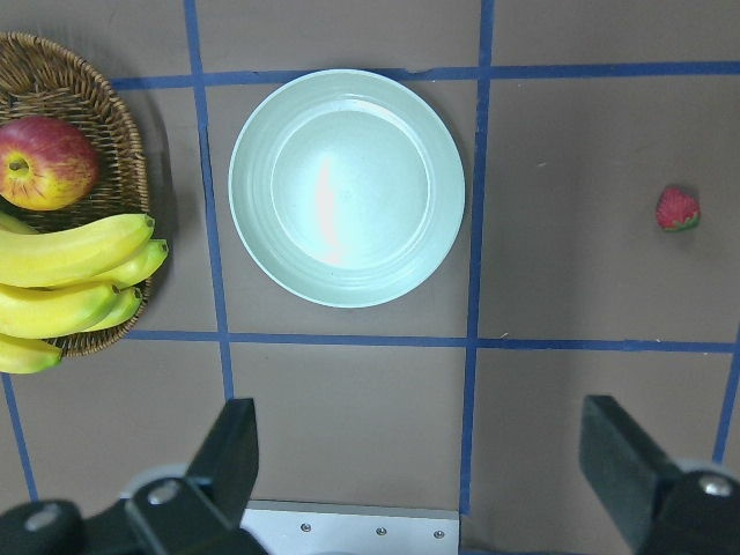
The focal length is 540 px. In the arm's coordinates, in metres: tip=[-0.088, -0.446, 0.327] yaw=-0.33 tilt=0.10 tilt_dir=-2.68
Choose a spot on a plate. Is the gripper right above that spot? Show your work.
Plate: at (348, 179)
Spot straight below the gripper: (427, 219)
Gap right in the image ≈ -0.068 m
Gap up in the image ≈ 0.034 m
Image right, in the arm's axes = (cos(yaw), sin(yaw)) = (cos(-0.33), sin(-0.33)) = (0.946, -0.324)
Image up, in the arm's axes = (-sin(yaw), cos(yaw)) = (0.324, 0.946)
Move = gap right × image right + gap up × image up = -0.068 × (0.946, -0.324) + 0.034 × (0.324, 0.946) = (-0.053, 0.054) m
New position = tip + move = (-0.088, -0.446) + (-0.053, 0.054) = (-0.141, -0.392) m
Length of the move = √((-0.053)² + 0.054²) = 0.076 m
Lined up (within 0.02 m)? 0.076 ≥ 0.02, so no
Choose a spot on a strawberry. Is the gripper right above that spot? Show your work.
Strawberry: at (676, 213)
Spot straight below the gripper: (427, 219)
Gap right in the image ≈ 0.199 m
Gap up in the image ≈ 0.007 m
Image right, in the arm's axes = (cos(yaw), sin(yaw)) = (cos(-0.33), sin(-0.33)) = (0.946, -0.324)
Image up, in the arm's axes = (-sin(yaw), cos(yaw)) = (0.324, 0.946)
Move = gap right × image right + gap up × image up = 0.199 × (0.946, -0.324) + 0.007 × (0.324, 0.946) = (0.191, -0.058) m
New position = tip + move = (-0.088, -0.446) + (0.191, -0.058) = (0.103, -0.504) m
Length of the move = √(0.191² + (-0.058)²) = 0.200 m
Lined up (within 0.02 m)? 0.200 ≥ 0.02, so no
